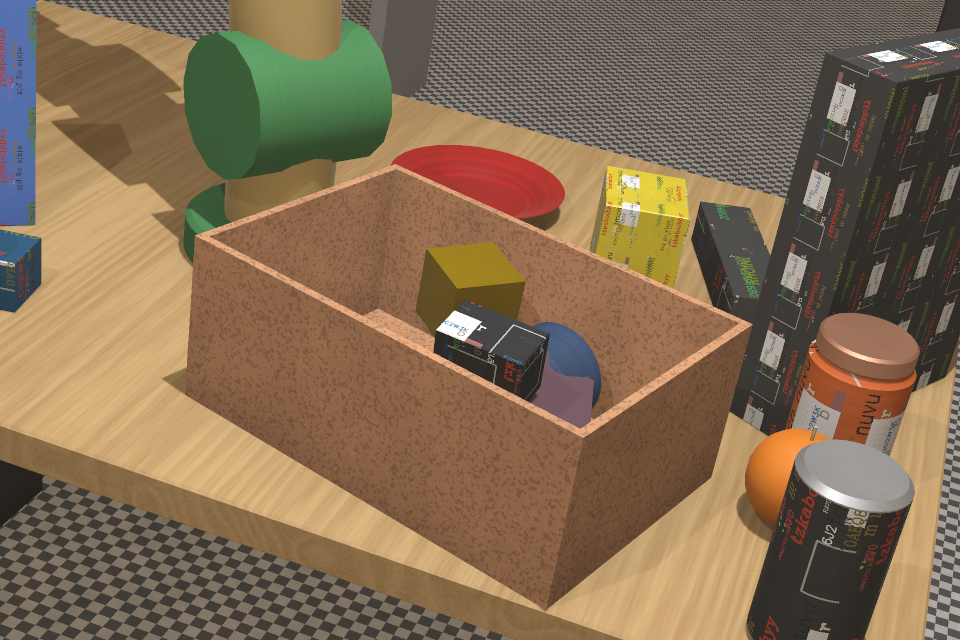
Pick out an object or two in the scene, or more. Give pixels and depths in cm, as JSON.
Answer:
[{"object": "jar", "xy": [856, 381], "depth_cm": 95.5}, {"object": "block", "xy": [468, 282], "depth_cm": 95.5}]

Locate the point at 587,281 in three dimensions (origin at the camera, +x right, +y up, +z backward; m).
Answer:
(0.073, 0.026, -1.010)

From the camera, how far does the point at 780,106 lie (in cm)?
384.9

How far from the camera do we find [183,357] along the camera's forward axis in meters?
1.040

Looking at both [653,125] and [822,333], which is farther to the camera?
[653,125]

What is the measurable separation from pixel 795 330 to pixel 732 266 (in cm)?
19.7

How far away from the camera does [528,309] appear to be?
1049 millimetres

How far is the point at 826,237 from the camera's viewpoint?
98.7 centimetres

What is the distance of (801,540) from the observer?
0.807 meters

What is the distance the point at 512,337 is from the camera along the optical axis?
2.983 ft

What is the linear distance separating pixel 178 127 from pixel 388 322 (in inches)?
15.53

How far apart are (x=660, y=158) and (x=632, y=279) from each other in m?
2.455

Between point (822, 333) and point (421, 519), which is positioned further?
point (822, 333)

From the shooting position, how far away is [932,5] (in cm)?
501.9

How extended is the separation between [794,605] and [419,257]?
40.6cm

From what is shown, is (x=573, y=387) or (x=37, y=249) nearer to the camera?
(x=573, y=387)

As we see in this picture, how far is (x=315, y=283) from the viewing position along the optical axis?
105.8cm

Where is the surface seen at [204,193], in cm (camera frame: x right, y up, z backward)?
(-22.3, 10.2, -119.7)
